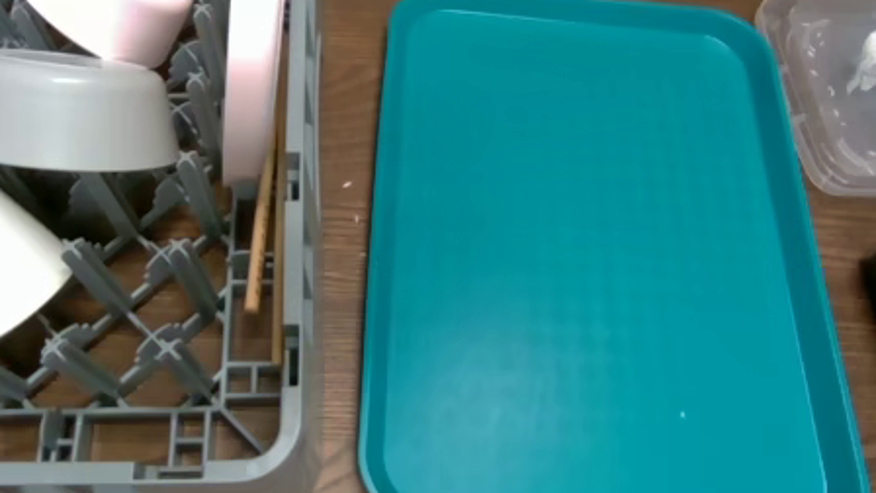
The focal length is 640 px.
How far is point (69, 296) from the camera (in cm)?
38.7
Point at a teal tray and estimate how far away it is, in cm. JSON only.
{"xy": [607, 388], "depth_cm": 39.7}
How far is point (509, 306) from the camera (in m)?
0.413
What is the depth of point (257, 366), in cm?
36.7
